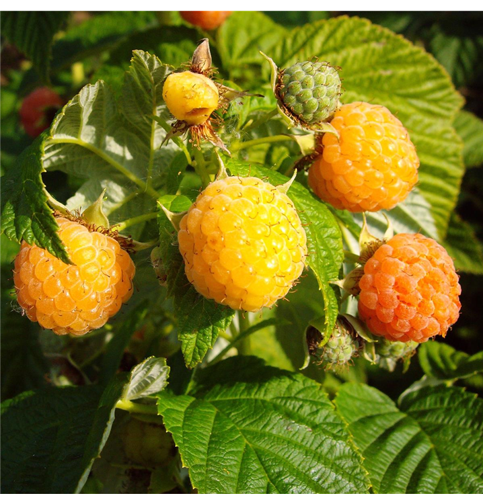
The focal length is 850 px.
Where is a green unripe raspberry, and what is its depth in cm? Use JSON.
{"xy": [310, 91], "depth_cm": 14.4}
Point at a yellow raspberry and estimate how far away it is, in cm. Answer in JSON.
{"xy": [242, 242], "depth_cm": 12.8}
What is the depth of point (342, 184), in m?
0.15
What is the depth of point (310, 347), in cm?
15.5
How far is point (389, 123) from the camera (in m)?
0.15
